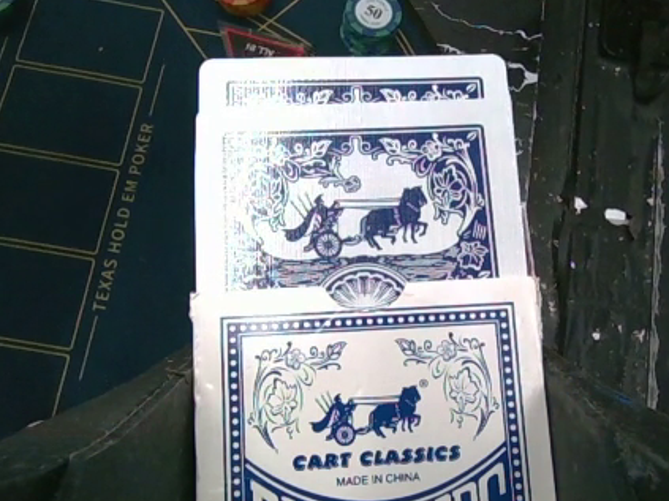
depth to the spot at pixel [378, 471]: 108 millimeters
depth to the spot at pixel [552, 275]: 438 millimeters
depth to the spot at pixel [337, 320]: 115 millimeters
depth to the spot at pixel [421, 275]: 117 millimeters
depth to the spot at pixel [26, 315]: 403 millimeters
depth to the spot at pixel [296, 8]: 467 millimeters
